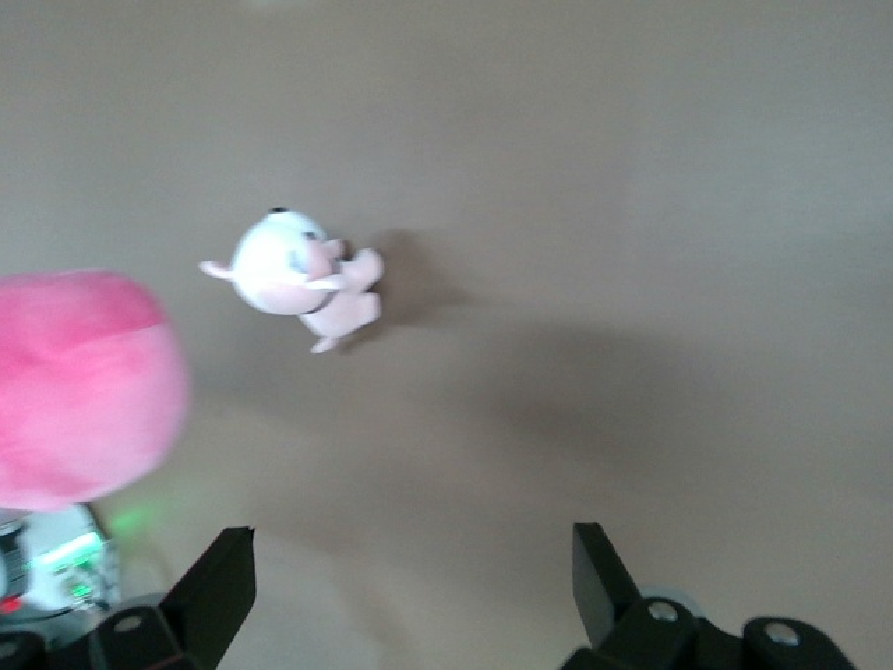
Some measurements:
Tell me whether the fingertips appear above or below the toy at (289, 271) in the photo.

Below

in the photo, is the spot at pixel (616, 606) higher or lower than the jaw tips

Lower

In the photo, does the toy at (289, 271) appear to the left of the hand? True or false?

True

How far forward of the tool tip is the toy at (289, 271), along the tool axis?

39.9 cm

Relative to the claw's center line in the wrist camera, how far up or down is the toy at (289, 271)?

Up by 8.1 cm

